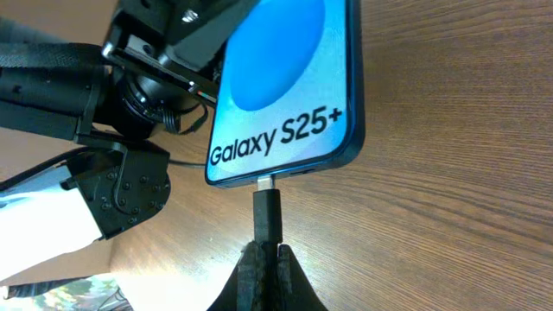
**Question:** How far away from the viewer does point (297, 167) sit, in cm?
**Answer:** That's 8.8cm.

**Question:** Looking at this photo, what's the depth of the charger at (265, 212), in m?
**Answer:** It's 0.098m away.

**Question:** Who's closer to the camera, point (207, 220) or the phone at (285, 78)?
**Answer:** It's the phone at (285, 78).

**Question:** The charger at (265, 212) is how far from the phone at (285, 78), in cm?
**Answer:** Looks like 5.0cm.

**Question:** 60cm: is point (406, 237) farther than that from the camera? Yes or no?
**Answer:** No

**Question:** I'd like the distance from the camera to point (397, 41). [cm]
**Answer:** Somewhere near 29.1cm.

